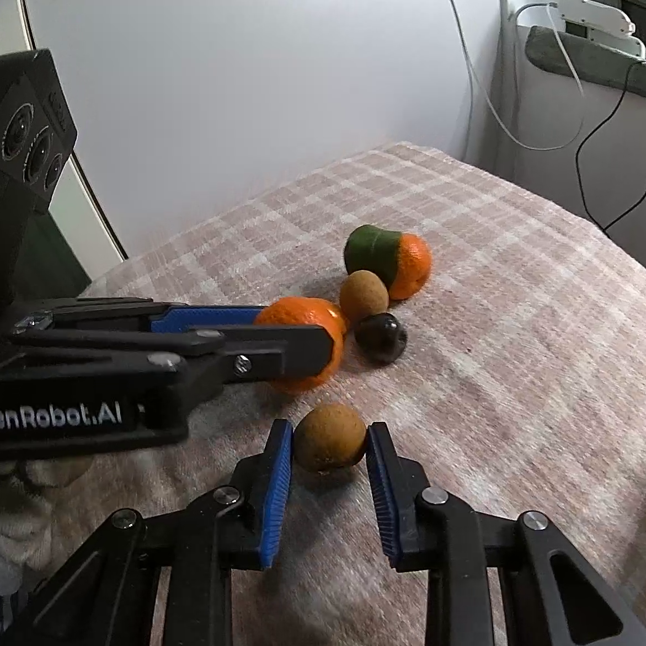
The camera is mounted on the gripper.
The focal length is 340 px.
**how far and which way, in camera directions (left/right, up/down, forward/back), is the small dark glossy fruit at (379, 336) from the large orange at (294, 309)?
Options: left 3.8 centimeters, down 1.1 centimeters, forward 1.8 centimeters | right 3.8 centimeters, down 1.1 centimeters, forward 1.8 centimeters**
right 3.8 centimeters, down 1.1 centimeters, forward 1.8 centimeters

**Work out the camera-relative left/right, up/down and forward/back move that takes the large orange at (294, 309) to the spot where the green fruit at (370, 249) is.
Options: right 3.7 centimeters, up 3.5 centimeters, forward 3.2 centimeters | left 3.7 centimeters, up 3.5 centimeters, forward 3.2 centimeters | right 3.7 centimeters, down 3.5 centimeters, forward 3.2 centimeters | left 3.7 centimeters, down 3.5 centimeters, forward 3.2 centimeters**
right 3.7 centimeters, up 3.5 centimeters, forward 3.2 centimeters

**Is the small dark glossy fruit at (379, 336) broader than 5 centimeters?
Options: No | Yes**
No

